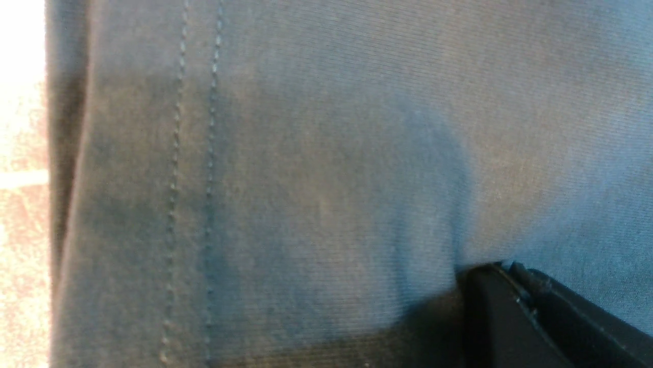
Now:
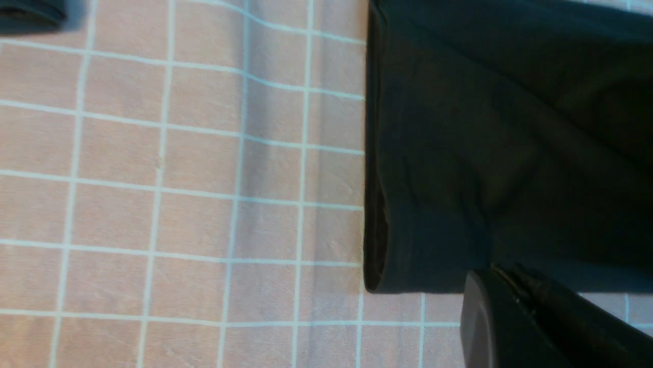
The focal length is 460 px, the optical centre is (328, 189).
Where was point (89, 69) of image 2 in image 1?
out of view
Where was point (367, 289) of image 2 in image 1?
out of view
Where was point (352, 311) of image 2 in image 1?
out of view
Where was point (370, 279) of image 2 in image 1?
out of view
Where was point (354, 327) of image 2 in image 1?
out of view
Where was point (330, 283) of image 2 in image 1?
out of view
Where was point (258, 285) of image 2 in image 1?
out of view
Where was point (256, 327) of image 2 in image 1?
out of view
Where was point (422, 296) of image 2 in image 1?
out of view
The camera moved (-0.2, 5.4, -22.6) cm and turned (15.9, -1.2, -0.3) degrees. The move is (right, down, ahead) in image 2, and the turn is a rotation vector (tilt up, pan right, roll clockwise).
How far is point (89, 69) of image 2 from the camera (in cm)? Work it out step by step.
Match in image 1: out of view, so can't triangulate
Estimated depth ≈ 28.1 cm
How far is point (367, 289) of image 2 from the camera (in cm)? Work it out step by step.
Match in image 1: out of view, so can't triangulate
Estimated depth ≈ 32.1 cm
